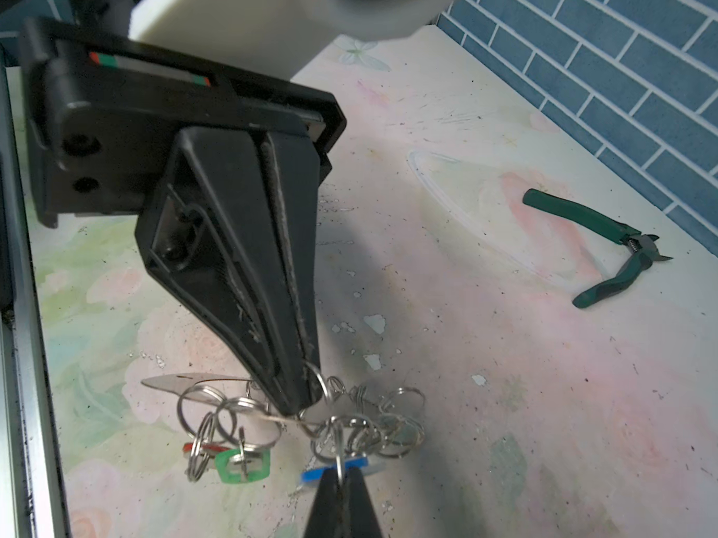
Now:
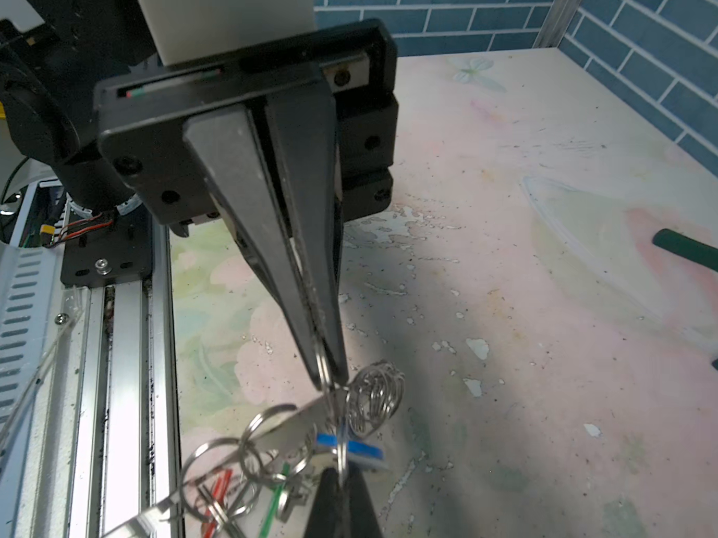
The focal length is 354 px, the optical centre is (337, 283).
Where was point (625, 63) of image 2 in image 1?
[493, 38]
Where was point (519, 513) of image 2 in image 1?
[419, 469]
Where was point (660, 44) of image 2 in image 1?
[518, 19]
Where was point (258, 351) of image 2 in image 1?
[149, 366]
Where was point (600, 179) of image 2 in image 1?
[477, 148]
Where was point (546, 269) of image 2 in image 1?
[433, 238]
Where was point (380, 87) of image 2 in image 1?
moved
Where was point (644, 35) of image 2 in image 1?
[505, 11]
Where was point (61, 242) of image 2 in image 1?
out of view
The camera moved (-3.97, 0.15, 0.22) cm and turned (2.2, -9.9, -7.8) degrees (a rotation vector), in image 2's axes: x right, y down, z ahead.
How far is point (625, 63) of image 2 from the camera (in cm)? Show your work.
In image 1: (493, 38)
Lens distortion: small, but non-square pixels can throw off triangulation
Depth ≈ 60.2 cm
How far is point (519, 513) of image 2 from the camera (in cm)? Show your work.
In image 1: (419, 469)
Lens distortion: small, but non-square pixels can throw off triangulation
Depth ≈ 24.5 cm
